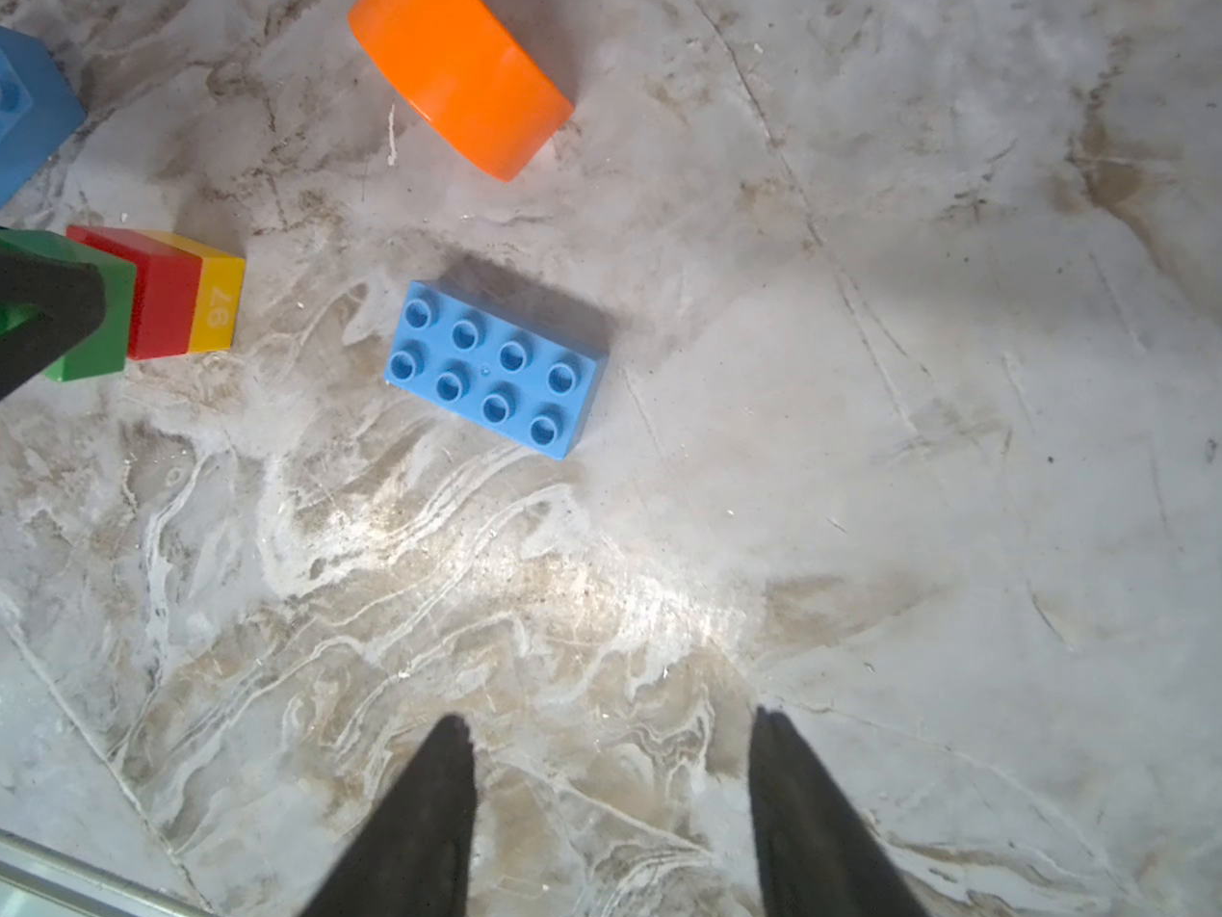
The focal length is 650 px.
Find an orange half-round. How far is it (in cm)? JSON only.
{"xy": [434, 39], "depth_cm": 17.2}
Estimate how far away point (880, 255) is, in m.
0.193
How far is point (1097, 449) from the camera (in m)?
0.189
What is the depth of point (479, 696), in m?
0.238
